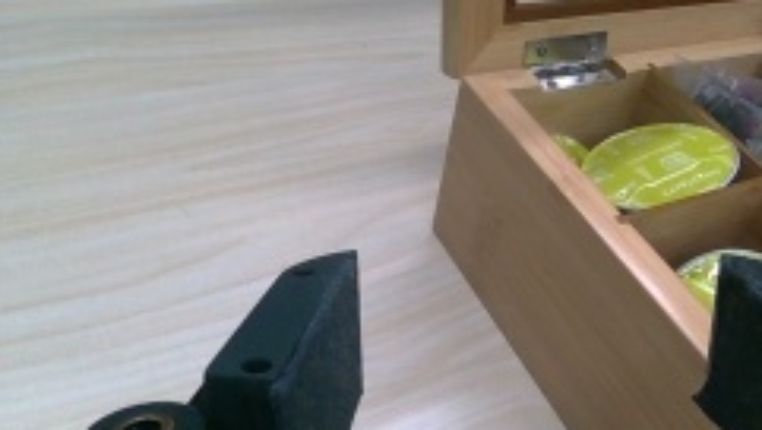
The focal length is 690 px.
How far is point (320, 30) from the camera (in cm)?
38.4
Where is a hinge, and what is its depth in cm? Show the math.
Pixel: (567, 58)
Opposite edges: (565, 35), (573, 85)
Size in the image = √((573 − 565)² + (85 − 35)²) = 51 px
Actual size ≈ 1.9 cm
Distance = focal length × actual size ÷ size in the image = 690 × 1.9 ÷ 51 = 25.7 cm
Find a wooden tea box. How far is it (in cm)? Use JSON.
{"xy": [567, 260], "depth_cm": 21.0}
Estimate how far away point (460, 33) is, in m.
0.234
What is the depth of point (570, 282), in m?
0.212
